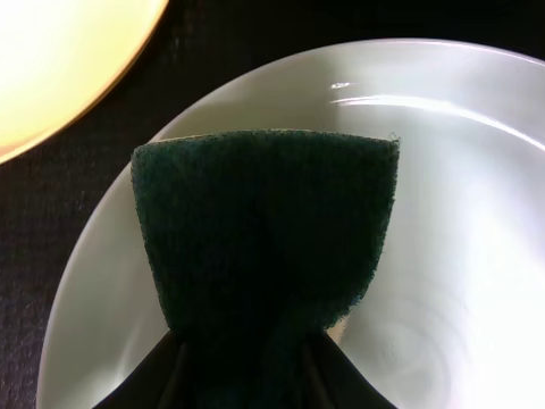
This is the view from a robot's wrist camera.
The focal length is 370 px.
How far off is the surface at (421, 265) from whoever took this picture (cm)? 11.2
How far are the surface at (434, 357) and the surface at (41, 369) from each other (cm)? 12.0
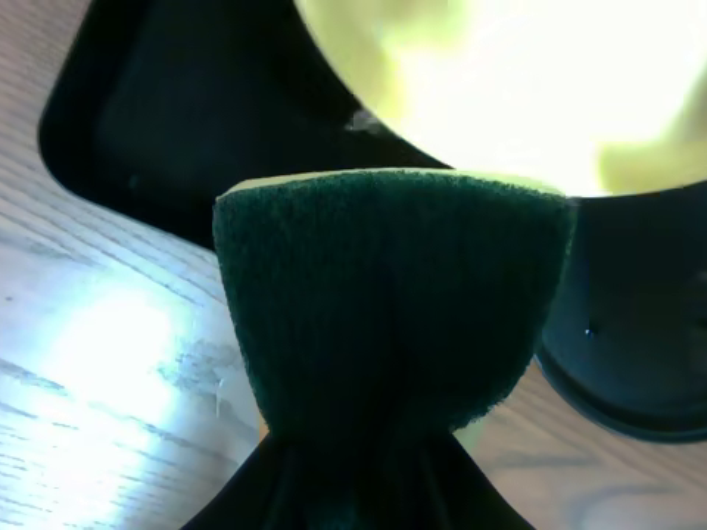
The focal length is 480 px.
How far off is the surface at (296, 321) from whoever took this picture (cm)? 7.8
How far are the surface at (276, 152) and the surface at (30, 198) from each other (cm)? 12.0
